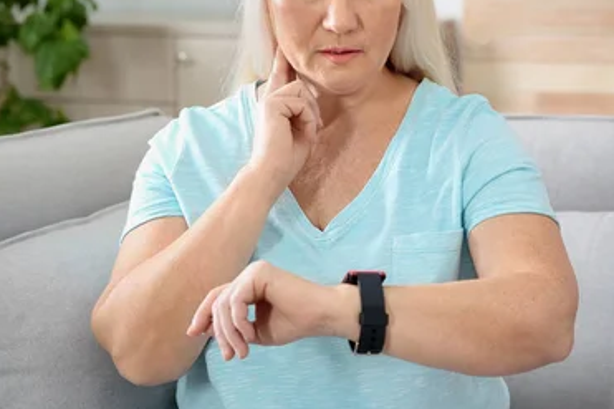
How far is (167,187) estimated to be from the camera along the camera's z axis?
4.95ft

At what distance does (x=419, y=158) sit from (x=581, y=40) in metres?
1.86

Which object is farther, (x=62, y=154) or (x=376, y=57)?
(x=62, y=154)

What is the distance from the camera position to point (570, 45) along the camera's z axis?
128 inches

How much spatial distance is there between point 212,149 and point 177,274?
0.67 feet

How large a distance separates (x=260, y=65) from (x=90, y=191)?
13.8 inches

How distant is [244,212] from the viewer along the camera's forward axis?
55.3 inches

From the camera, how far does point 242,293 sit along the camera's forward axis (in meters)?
1.24

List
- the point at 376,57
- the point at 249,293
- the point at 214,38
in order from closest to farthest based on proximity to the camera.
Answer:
the point at 249,293, the point at 376,57, the point at 214,38

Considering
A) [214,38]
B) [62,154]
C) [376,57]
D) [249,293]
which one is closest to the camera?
[249,293]

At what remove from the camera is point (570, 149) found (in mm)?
1953

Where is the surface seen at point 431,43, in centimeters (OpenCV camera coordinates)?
(14, -19, 157)

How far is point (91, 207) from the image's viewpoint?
181cm

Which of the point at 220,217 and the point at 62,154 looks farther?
the point at 62,154

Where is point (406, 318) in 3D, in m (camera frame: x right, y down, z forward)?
(0.10, 0.11, 1.29)

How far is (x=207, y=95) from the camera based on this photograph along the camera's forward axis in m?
3.66

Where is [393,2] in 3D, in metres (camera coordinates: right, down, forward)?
(0.09, -0.22, 1.47)

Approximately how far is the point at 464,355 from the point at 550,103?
208 centimetres

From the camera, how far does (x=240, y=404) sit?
1446mm

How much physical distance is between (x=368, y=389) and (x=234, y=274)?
19 centimetres

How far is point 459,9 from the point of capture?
12.5 ft

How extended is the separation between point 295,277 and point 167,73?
2.49m

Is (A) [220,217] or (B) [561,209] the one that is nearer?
(A) [220,217]
